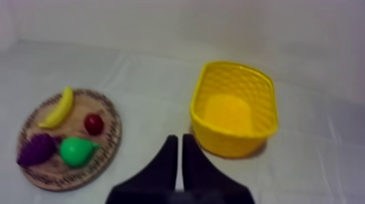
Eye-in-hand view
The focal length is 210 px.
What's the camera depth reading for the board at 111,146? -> 17.3 inches.
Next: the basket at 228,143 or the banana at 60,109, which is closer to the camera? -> The basket.
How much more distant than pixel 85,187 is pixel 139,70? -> 10.0 inches.
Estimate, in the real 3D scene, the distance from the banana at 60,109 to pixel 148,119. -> 9.5 inches.
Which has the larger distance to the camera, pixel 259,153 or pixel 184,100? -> Pixel 184,100.
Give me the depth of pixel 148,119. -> 19.9 inches.
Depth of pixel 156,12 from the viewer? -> 23.8 inches.
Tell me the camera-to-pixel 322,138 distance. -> 19.4 inches.
